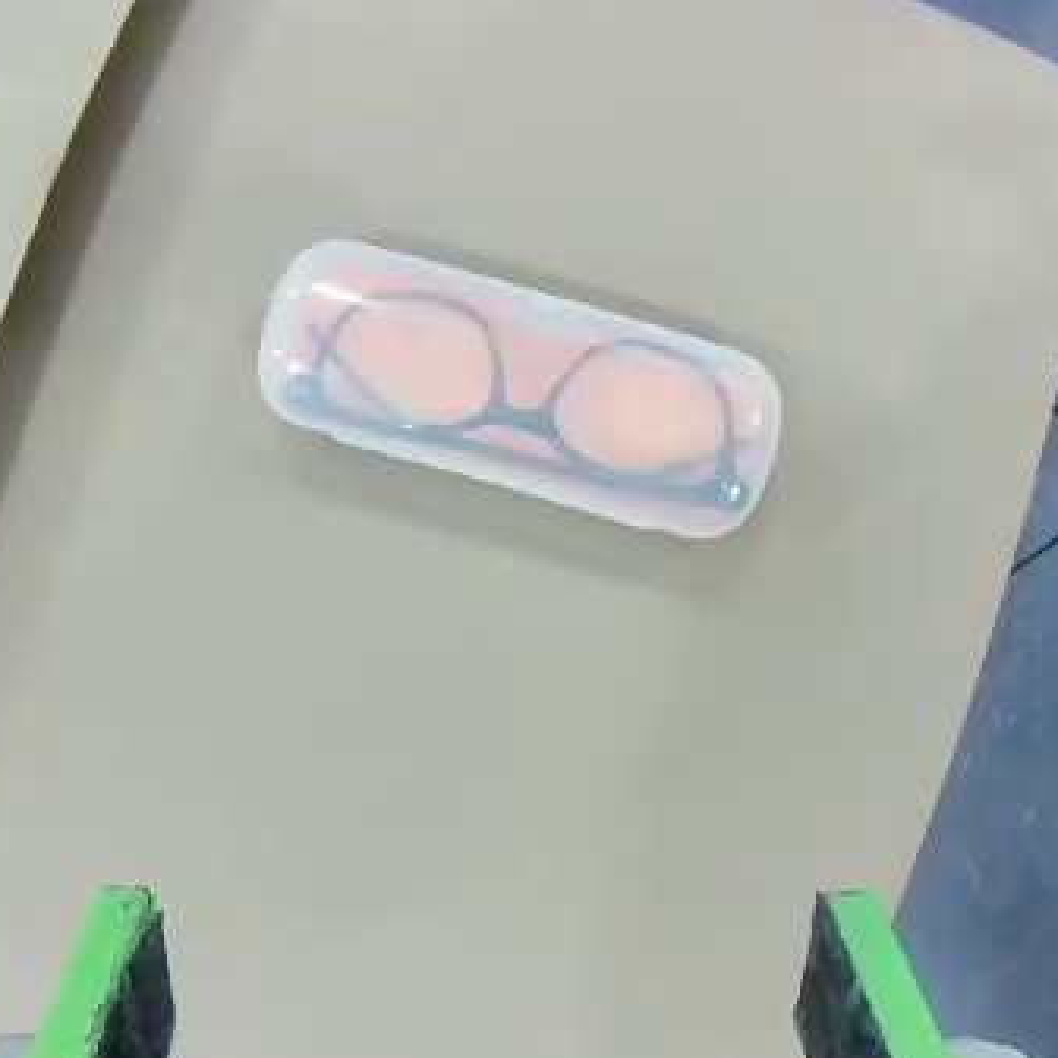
The pink pack is at a depth of 35 cm.
The maximum extent of the pink pack is roughly 17 cm.
To grasp the pink pack, the gripper must open about 6 cm.
